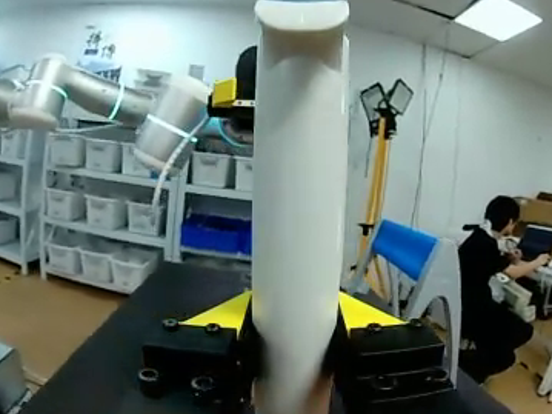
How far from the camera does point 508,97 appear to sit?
2832 millimetres

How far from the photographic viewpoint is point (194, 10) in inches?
100.94

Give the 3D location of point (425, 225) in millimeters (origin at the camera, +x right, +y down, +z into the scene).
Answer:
(1409, 196, 2856)

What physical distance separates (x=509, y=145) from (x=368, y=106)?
6.248 feet

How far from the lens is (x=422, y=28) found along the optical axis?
2.466 metres

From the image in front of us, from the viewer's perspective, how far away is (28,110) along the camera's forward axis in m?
0.572

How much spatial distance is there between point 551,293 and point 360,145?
249.8cm

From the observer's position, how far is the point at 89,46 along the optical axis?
99.16 inches

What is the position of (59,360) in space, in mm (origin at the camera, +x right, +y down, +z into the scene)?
(-1157, 843, 1301)

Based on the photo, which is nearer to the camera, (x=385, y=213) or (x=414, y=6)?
(x=414, y=6)

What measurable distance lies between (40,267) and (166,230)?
49.65 inches

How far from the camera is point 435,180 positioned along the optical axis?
2.837 metres

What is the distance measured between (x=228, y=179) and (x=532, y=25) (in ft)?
9.319

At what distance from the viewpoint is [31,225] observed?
232.5 centimetres

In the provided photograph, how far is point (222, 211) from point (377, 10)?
7.270 ft

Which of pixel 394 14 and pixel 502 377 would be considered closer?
pixel 502 377

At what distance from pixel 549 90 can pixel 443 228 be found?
2510 mm

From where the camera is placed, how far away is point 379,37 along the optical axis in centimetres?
269.8

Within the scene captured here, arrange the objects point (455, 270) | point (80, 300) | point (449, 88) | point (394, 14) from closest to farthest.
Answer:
point (455, 270) → point (80, 300) → point (394, 14) → point (449, 88)

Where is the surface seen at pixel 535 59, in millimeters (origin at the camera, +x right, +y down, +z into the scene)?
(2690, -1472, 2293)

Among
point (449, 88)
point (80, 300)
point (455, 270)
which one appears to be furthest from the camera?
point (449, 88)

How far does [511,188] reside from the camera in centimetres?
291.0

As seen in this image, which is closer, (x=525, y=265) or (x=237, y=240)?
(x=525, y=265)
